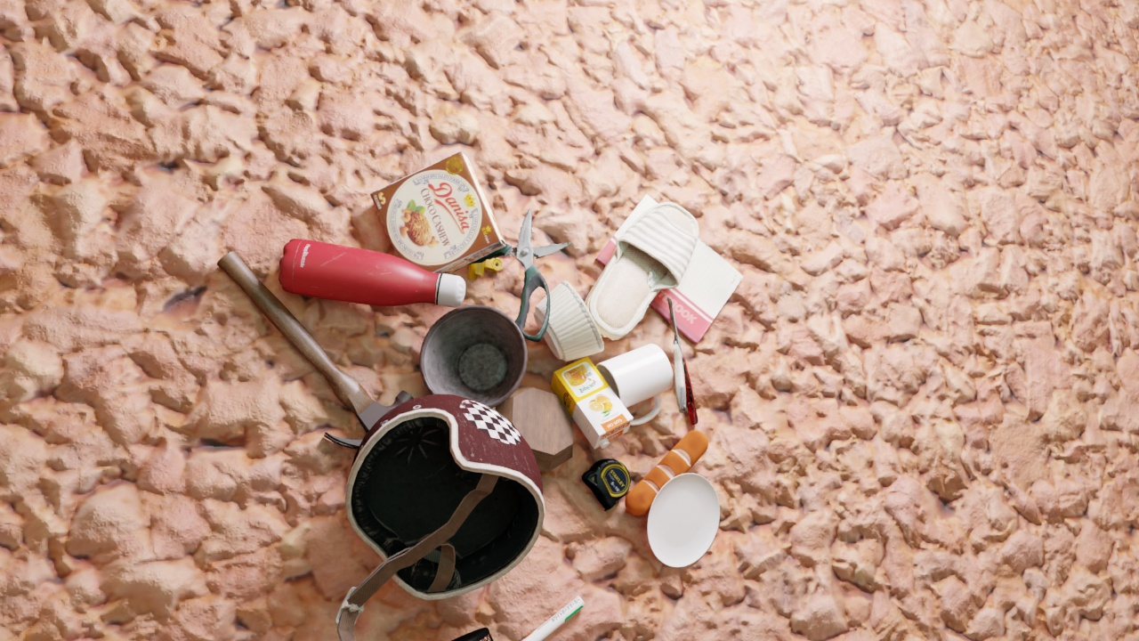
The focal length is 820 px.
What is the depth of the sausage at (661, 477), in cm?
118.3
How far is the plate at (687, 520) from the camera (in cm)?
117.2
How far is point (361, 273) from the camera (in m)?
1.048
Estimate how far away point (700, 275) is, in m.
1.288
